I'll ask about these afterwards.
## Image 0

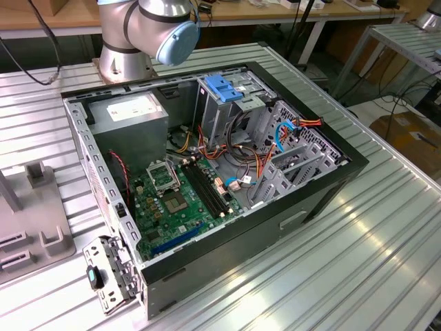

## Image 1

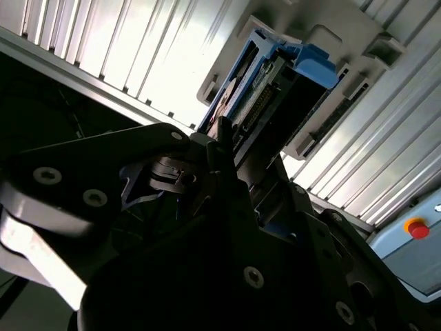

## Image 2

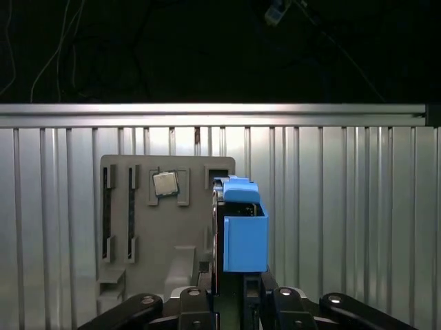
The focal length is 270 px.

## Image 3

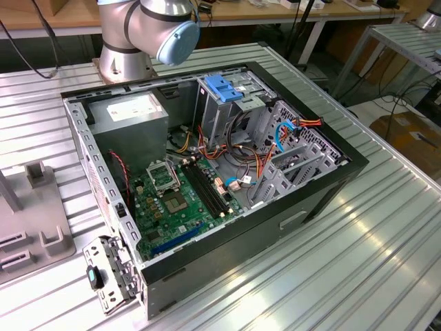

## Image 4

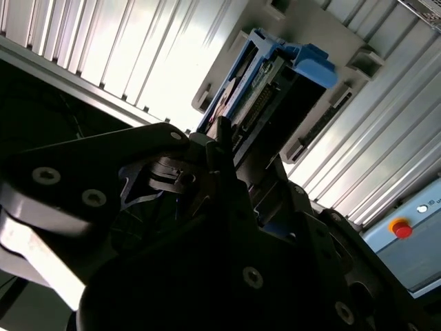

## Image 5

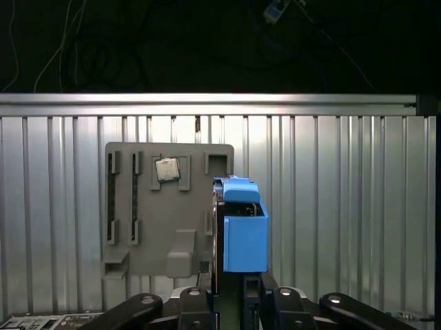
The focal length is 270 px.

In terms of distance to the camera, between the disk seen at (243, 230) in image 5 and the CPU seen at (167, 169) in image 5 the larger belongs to the CPU.
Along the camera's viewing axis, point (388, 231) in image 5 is 47 cm out.
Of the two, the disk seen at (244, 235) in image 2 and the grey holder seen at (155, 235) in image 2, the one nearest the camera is the disk.
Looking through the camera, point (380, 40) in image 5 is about 129 cm away.
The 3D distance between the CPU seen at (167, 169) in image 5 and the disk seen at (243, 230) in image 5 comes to 33 cm.
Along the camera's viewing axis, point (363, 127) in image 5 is 47 cm out.
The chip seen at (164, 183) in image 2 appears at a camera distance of 41 cm.
